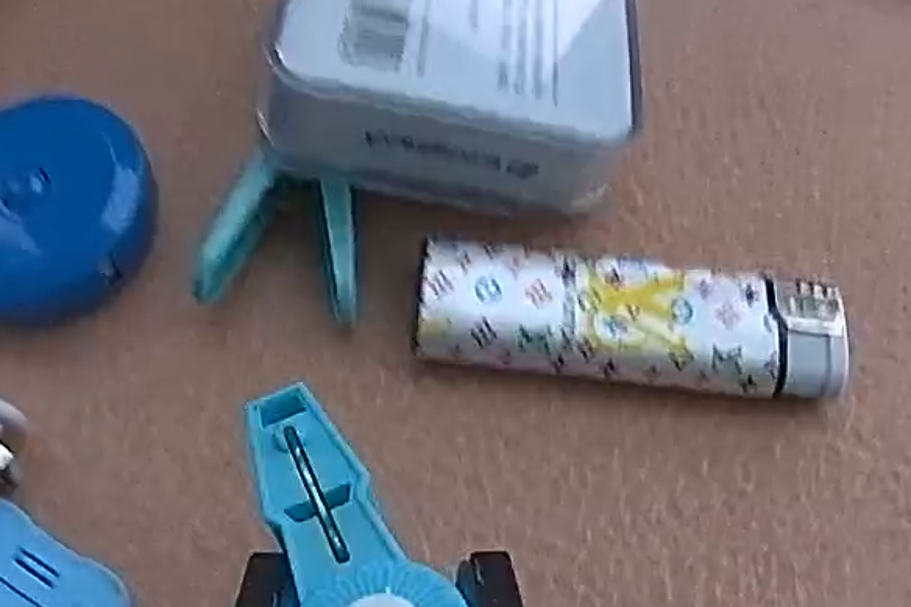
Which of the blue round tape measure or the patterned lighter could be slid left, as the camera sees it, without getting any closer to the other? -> The blue round tape measure
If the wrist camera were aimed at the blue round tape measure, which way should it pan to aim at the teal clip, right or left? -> Right
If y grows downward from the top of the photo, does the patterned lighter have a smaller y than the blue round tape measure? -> No
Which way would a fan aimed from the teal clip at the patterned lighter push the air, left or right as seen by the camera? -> Right
